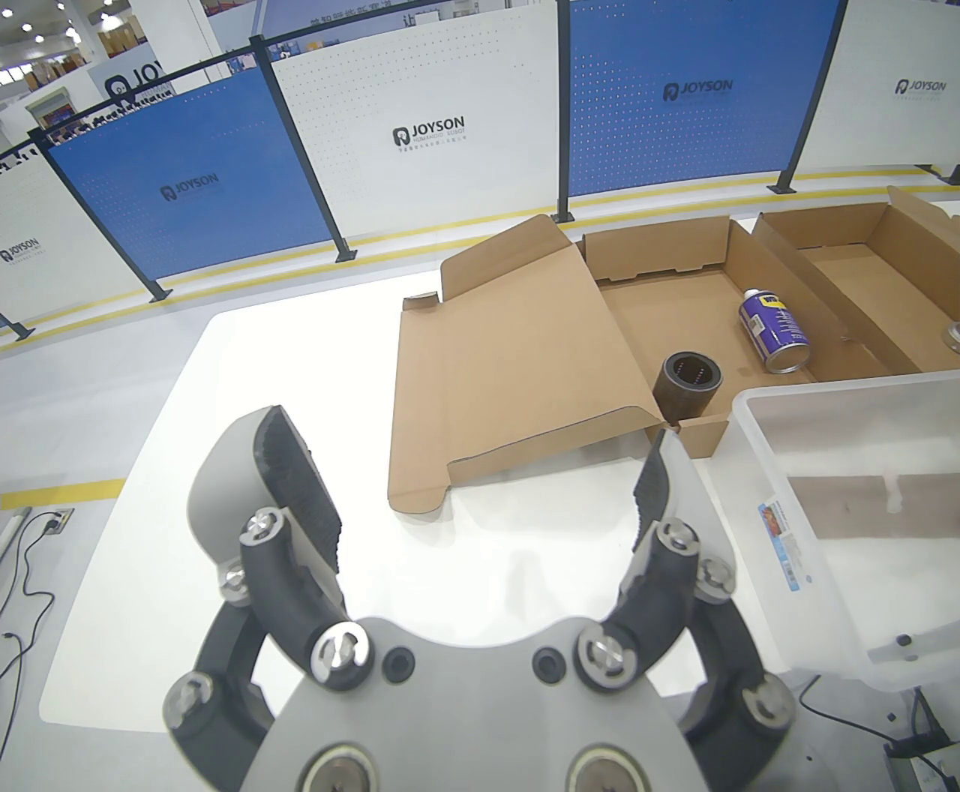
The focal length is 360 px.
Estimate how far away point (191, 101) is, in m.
1.747
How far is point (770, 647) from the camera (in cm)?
24.6
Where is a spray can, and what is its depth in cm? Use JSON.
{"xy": [781, 345], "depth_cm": 36.1}
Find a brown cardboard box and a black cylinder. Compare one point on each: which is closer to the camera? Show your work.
Brown cardboard box: pixel (518, 370), depth ≈ 39.8 cm
Black cylinder: pixel (688, 380), depth ≈ 33.9 cm
Depths: 33.9 < 39.8
Answer: black cylinder
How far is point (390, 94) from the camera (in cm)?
180.0
